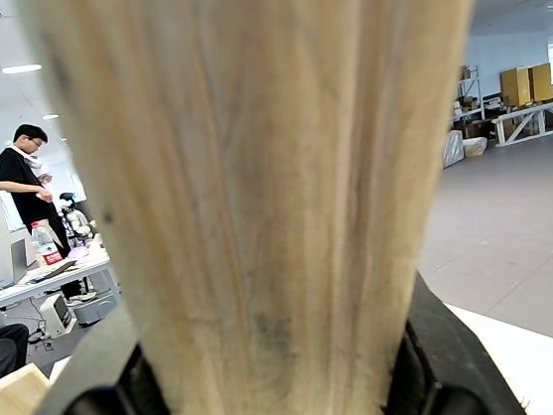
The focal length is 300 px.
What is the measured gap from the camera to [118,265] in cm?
5.0

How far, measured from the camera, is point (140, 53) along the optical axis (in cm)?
4.1

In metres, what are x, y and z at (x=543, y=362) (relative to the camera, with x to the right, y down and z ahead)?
(0.325, 0.189, 0.350)

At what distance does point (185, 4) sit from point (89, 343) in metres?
0.06

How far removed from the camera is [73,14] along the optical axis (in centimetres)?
3.9

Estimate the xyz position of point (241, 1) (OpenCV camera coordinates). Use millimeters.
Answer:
(-4, -25, 39)

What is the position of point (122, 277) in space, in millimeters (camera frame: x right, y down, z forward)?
(-27, 12, 51)

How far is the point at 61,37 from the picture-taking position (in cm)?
4.0

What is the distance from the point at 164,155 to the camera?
45 mm

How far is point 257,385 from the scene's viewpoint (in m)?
0.06

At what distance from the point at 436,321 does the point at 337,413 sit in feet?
0.09

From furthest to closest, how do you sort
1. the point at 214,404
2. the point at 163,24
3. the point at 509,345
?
the point at 509,345, the point at 214,404, the point at 163,24

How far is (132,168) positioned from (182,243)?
0.045 feet

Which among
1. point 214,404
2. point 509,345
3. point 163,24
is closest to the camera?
point 163,24

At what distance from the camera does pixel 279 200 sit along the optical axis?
4.7 cm

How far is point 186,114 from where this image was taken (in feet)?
0.14

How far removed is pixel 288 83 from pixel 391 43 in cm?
1.4

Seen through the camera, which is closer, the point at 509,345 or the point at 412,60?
the point at 412,60

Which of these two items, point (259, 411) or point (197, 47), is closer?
point (197, 47)

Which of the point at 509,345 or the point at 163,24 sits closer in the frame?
the point at 163,24

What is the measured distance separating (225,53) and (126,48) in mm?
13

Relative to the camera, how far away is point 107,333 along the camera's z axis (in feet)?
0.20
